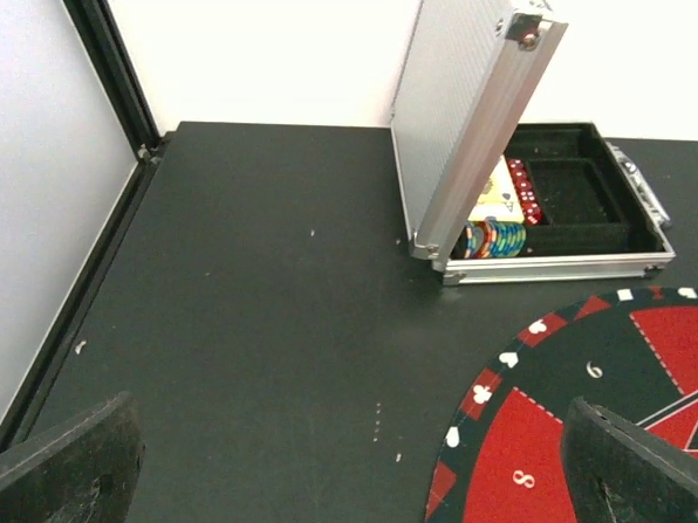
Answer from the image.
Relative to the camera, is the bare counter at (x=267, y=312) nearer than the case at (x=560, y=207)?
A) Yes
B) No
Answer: A
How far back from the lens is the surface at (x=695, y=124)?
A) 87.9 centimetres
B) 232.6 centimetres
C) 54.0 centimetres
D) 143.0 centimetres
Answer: C
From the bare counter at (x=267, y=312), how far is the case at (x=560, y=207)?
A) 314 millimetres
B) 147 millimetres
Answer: A
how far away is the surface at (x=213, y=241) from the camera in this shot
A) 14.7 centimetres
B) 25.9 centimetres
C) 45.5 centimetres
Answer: C
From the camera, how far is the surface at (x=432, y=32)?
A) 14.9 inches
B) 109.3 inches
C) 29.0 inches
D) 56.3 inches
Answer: A
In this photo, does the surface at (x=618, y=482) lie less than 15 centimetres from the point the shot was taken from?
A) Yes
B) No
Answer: A
